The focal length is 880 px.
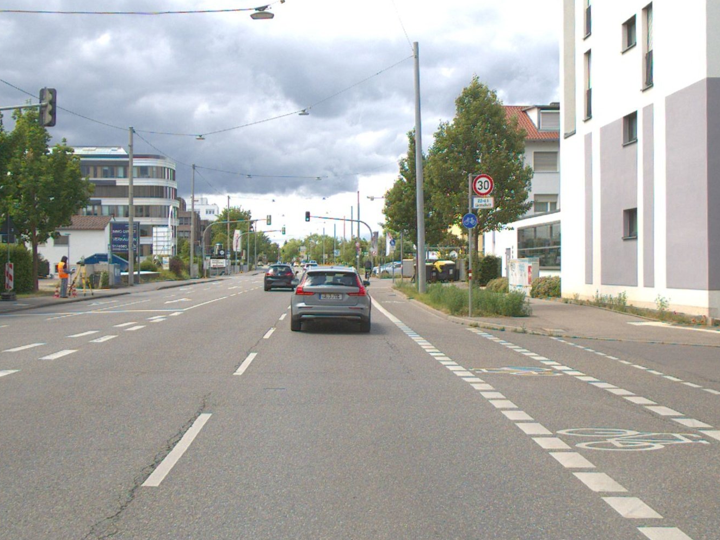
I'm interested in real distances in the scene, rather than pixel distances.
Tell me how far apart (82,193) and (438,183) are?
2332 centimetres

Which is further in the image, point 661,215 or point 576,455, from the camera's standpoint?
point 661,215

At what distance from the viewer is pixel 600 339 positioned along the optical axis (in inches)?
728

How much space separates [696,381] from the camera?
11.4m

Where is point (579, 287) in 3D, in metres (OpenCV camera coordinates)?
(8.29, 0.63, 33.35)

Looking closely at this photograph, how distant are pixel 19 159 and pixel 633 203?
1154 inches

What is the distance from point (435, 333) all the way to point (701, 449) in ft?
40.4

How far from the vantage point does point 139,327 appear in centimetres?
2010

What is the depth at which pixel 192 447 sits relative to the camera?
7.37m

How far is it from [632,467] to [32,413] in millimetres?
5668

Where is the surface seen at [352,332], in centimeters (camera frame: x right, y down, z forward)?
(-16, 133, 1973)

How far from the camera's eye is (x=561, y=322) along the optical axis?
23.1 meters

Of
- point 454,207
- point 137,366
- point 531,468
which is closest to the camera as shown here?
point 531,468

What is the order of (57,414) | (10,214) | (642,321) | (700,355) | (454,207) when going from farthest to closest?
(10,214) > (454,207) > (642,321) > (700,355) > (57,414)

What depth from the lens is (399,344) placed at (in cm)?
1695

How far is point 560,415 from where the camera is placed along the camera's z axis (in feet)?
29.7

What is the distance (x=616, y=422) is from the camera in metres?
8.64

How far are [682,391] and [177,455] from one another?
661cm

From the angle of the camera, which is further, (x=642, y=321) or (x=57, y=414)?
(x=642, y=321)

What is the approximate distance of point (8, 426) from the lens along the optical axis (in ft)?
26.1

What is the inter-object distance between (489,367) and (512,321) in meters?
10.0

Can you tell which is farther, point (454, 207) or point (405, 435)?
point (454, 207)

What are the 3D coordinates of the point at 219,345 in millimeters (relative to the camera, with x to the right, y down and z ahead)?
(-2593, 1321, 16207)
